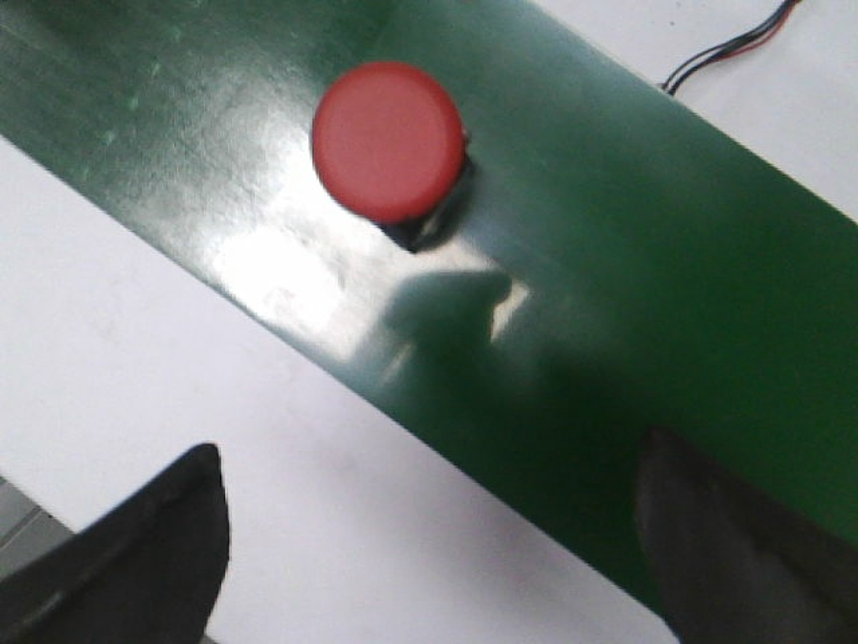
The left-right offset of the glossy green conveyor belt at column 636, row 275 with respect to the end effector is three inches right.
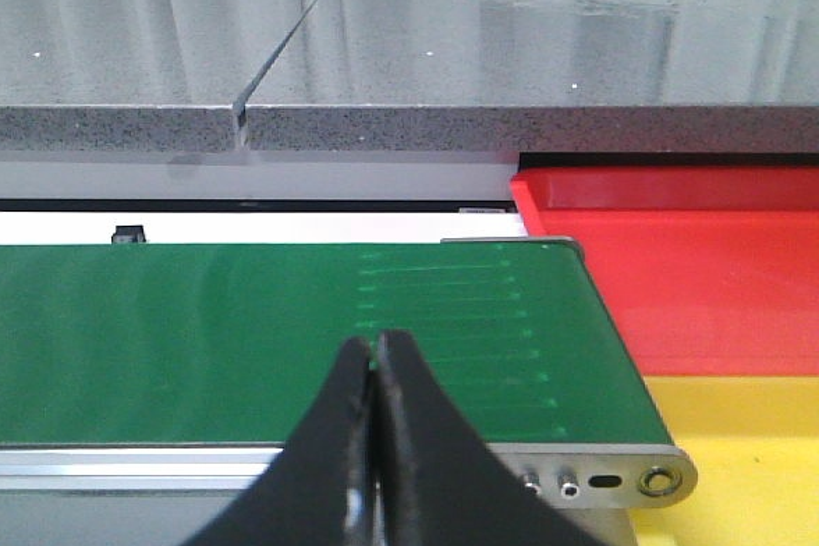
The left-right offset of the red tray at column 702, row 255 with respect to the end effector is nine inches right.
